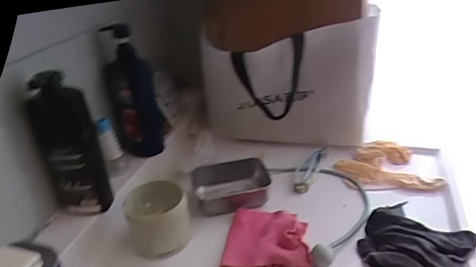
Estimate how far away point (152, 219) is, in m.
0.583
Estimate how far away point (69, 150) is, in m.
0.577
